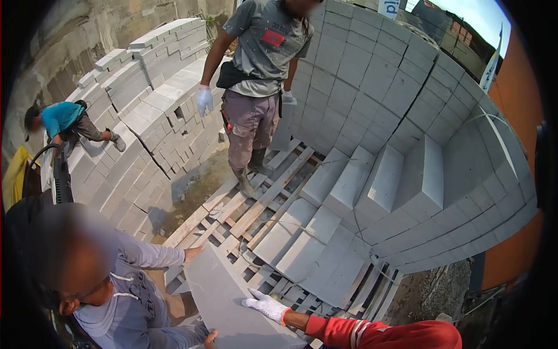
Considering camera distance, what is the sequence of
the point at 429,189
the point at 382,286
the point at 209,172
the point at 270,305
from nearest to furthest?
the point at 270,305, the point at 429,189, the point at 382,286, the point at 209,172

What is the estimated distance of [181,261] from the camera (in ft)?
2.04

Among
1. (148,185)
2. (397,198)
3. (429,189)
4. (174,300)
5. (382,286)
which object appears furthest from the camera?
(148,185)

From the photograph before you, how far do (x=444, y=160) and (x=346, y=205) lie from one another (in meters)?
0.84

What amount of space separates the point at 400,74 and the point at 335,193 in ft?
3.21

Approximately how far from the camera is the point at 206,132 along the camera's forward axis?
2789 mm

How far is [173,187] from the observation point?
8.305ft

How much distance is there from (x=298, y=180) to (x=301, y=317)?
4.932ft

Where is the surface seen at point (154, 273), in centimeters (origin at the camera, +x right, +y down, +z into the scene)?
(-64.1, 56.1, 65.7)

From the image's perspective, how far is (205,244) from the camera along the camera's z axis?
707mm

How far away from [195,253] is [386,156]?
139.9 centimetres

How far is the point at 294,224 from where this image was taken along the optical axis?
1340mm

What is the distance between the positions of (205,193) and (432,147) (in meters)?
2.93

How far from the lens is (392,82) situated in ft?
3.09

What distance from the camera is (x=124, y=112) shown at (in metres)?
1.67

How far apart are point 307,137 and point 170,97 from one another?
174.9 cm

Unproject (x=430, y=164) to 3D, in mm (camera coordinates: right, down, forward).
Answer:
(950, -14, 783)

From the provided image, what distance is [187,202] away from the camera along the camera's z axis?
2.66 meters

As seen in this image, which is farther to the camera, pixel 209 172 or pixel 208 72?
pixel 209 172

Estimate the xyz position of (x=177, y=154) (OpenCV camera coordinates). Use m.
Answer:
(-1.447, -0.191, 2.335)

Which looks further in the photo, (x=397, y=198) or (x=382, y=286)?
(x=382, y=286)

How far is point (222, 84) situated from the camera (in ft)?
2.61

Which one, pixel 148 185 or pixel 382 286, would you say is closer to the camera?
pixel 382 286
